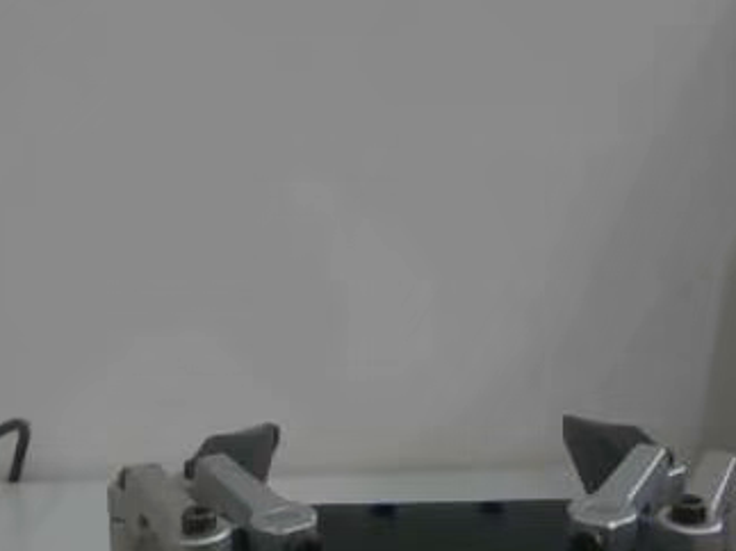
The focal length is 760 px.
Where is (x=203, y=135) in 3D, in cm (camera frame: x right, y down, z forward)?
(-11.4, -9.8, 53.5)

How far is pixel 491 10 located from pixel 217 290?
0.30 meters

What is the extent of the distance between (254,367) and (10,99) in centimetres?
24.3

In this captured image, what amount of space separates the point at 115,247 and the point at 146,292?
1.49 inches

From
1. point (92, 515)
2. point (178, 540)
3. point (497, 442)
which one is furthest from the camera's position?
point (497, 442)

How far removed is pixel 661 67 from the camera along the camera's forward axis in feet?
2.02

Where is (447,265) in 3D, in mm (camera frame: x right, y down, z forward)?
(63, -8, 586)

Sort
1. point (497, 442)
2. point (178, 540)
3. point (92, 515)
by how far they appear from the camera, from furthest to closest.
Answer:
point (497, 442)
point (92, 515)
point (178, 540)

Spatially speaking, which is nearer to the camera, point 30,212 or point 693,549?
point 693,549

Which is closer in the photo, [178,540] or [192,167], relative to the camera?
[178,540]

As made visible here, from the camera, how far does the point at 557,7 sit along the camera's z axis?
0.59m

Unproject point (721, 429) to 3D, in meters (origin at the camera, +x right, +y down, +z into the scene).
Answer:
(0.316, 0.137, 0.658)

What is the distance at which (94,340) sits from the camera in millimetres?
532

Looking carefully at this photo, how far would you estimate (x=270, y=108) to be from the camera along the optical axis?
54.4 cm

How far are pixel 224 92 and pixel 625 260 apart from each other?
0.35m

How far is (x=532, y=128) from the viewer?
592 millimetres

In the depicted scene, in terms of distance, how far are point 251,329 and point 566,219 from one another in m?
0.26

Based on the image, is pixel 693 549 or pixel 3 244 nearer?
pixel 693 549

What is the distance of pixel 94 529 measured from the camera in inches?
18.25

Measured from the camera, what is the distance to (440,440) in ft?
1.96

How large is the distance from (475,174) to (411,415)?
194mm

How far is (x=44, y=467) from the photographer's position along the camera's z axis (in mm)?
532

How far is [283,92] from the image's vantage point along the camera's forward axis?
1.787ft
